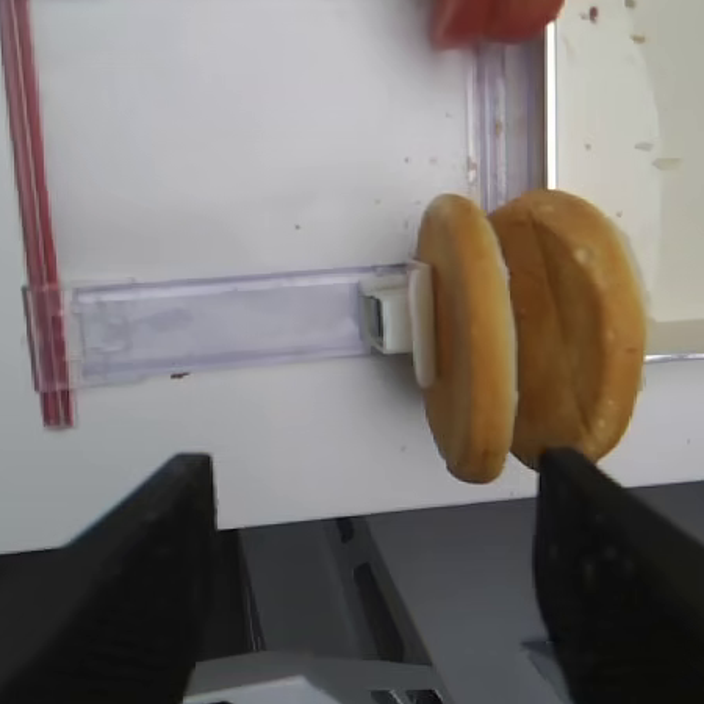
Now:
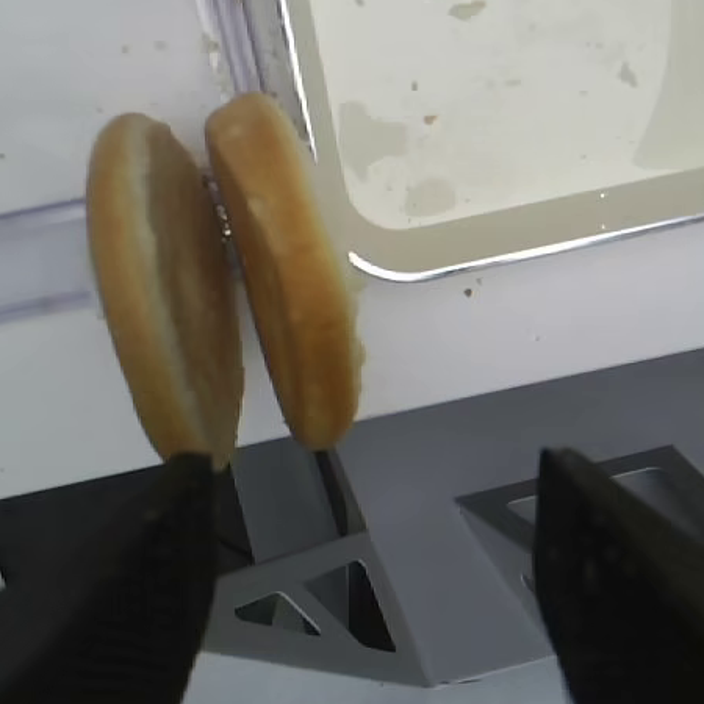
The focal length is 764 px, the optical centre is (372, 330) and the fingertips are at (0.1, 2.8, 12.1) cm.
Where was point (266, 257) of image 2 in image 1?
[582, 295]
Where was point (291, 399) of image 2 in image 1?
[572, 418]
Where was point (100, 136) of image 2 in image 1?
[436, 204]
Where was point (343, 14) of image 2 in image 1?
[577, 155]
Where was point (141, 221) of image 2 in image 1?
[498, 256]
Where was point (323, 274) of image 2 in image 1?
[633, 308]
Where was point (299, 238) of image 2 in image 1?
[617, 279]
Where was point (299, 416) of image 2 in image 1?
[579, 431]
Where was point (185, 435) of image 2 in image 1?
[505, 428]
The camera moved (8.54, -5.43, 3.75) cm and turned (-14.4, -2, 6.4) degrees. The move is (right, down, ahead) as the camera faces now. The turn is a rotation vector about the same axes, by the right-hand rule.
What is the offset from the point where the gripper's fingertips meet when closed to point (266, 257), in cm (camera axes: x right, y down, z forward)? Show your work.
In image 1: (582, 295)
Lens distortion: small
Corrected for the turn = (582, 295) rotated by (14.4, 2, -6.4) degrees = (605, 68)
Shift in x = 605 - 266 = 339 px
Pixels from centre = 605 - 372 = 233 px
Depth = (focal length · move right - pixels from centre · move ahead) / shift = (764 · 8.54 - 233 · 3.75) / 339 = (6524.56 - 873.75) / 339 = 5650.81 / 339 = 16.7 cm
Right of the camera = (x - centre x) · depth / focal length = (266 - 372) · 16.7 / 764 = -2.3 cm
Down from the camera = (y - centre y) · depth / focal length = (257 - 330) · 16.7 / 764 = -1.6 cm
From the fingertips = (right, down, depth) - fingertips = (-2.3, -1.6, 16.7) - (0.1, 2.8, 12.1) = (-2.4, -4.4, 4.6) cm
If I closed now, would that point be between the fingertips? no
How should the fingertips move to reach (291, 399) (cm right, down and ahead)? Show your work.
In image 1: (572, 418)
Lens distortion: small
Corrected for the turn = (572, 418) rotated by (14.4, 2, -6.4) degrees = (600, 200)
Shift in x = 600 - 291 = 309 px
Pixels from centre = 600 - 372 = 228 px
Depth = (focal length · move right - pixels from centre · move ahead) / shift = (764 · 8.54 - 228 · 3.75) / 309 = (6524.56 - 855) / 309 = 5669.56 / 309 = 18.3 cm
Right of the camera = (x - centre x) · depth / focal length = (291 - 372) · 18.3 / 764 = -1.9 cm
Down from the camera = (y - centre y) · depth / focal length = (399 - 330) · 18.3 / 764 = 1.7 cm
From the fingertips = (right, down, depth) - fingertips = (-1.9, 1.7, 18.3) - (0.1, 2.8, 12.1) = (-2.0, -1.1, 6.2) cm
If I closed now, would that point be between the fingertips? no
